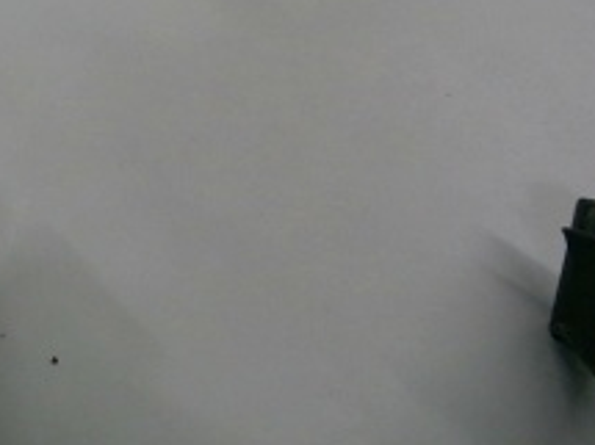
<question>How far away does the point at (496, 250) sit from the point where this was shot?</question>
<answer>10.9 cm</answer>
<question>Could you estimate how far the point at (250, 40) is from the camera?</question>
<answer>11.9 cm</answer>
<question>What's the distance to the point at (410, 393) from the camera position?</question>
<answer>9.5 cm</answer>
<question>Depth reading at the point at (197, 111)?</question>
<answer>11.2 cm</answer>
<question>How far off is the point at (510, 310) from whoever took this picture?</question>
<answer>9.8 cm</answer>
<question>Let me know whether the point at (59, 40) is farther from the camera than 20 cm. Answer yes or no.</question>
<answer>no</answer>
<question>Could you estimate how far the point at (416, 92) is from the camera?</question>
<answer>11.9 cm</answer>
